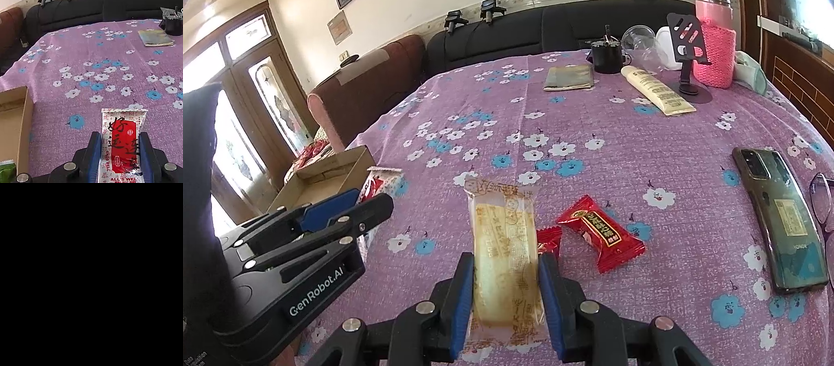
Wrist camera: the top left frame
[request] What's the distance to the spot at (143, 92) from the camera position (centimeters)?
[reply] 24.7 centimeters
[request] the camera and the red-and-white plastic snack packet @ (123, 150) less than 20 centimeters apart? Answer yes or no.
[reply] yes
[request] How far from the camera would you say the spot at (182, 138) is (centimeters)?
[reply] 16.8 centimeters
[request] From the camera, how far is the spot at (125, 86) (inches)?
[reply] 10.5 inches
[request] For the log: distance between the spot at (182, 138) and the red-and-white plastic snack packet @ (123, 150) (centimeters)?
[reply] 10.9 centimeters
